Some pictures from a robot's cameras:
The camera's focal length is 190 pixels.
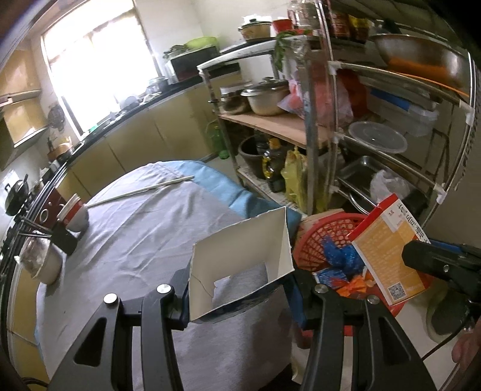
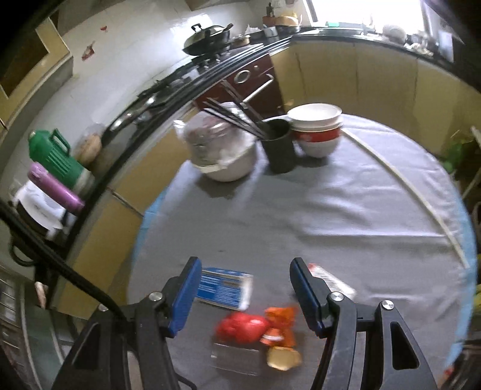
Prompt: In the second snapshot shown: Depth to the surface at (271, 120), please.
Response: roughly 377 millimeters

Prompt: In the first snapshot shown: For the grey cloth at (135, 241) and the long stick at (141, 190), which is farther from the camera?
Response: the long stick

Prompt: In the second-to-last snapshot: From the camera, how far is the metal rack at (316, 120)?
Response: roughly 411 millimeters

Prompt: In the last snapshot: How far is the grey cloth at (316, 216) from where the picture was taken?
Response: roughly 337 millimeters

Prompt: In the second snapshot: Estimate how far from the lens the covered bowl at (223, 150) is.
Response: roughly 365 millimeters

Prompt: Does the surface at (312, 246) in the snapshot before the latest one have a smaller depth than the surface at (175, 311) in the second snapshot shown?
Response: no

